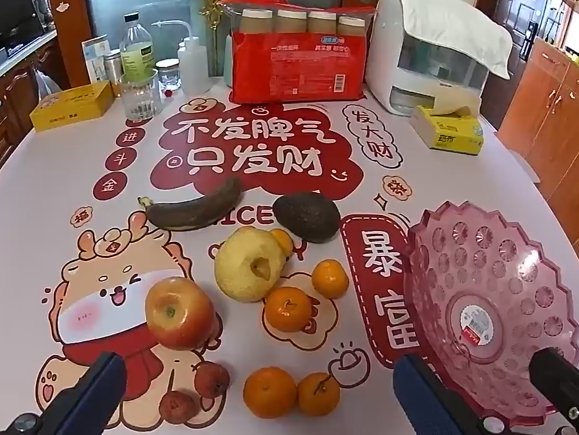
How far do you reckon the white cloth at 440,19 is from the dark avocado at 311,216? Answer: ~0.490 meters
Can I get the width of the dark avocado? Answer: I'd put it at 0.055 meters.
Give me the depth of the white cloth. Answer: Roughly 0.383 meters from the viewpoint.
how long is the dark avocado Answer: About 0.078 meters, I think.
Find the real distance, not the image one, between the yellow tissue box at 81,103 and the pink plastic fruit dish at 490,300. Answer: approx 0.797 meters
